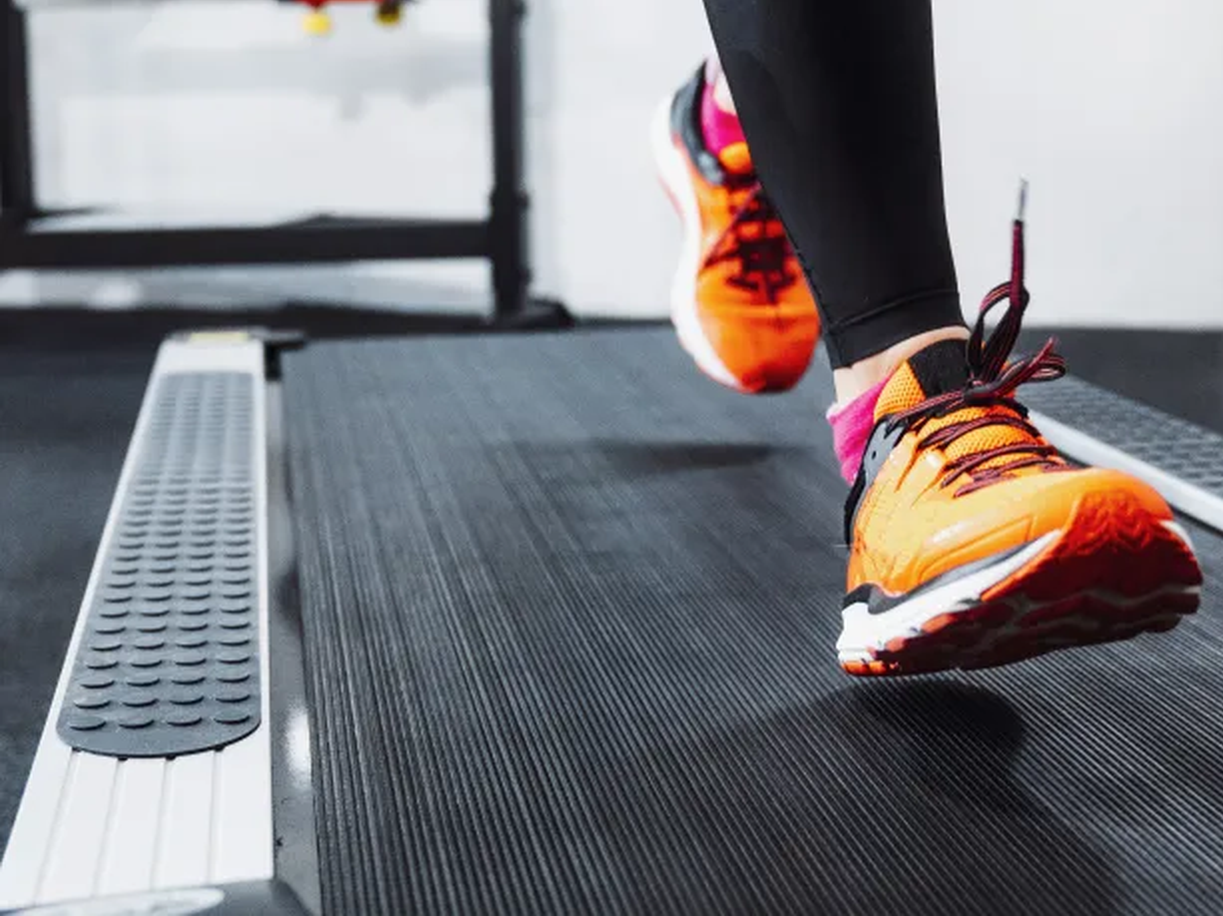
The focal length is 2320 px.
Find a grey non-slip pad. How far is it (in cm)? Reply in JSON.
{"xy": [178, 585], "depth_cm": 146.2}
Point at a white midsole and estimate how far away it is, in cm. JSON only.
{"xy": [972, 589], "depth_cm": 113.3}
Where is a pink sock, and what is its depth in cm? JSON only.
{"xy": [852, 430], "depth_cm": 131.0}
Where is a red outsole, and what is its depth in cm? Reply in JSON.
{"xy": [1062, 595], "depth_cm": 112.1}
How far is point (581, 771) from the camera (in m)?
1.198
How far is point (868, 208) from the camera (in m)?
1.250
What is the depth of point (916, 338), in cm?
126.9
